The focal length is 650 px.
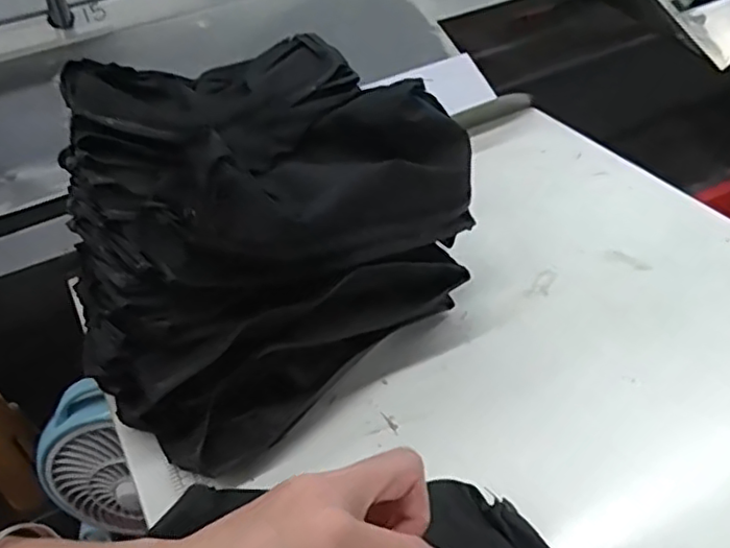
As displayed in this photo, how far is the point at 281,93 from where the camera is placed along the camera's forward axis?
1.747 ft

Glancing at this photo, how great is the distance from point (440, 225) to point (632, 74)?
1.451m

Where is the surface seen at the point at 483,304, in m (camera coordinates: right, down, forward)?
(0.092, 0.024, 0.517)

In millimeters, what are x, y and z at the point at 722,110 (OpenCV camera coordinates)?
(836, -385, 1606)

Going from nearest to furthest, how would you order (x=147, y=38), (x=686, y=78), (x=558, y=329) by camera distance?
(x=558, y=329), (x=147, y=38), (x=686, y=78)

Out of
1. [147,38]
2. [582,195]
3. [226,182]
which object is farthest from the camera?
[147,38]

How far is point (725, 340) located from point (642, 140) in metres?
1.329

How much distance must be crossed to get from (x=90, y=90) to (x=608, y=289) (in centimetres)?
43.6

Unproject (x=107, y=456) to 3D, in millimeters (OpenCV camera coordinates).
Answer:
(-263, 187, 643)

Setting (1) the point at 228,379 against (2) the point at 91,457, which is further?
(2) the point at 91,457

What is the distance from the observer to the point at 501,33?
179.4 centimetres

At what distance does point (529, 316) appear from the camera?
20.10 inches

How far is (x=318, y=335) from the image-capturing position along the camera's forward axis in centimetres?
44.1

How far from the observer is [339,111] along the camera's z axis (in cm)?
48.8

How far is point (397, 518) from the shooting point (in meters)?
0.272

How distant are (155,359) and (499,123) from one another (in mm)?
476

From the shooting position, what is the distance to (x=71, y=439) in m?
0.640

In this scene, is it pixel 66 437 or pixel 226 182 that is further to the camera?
pixel 66 437

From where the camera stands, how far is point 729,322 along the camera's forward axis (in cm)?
50.4

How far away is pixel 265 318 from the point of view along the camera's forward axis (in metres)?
0.424

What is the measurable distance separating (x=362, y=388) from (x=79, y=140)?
287mm

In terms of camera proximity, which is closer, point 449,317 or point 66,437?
point 449,317

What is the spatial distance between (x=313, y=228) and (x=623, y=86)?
1.527 m
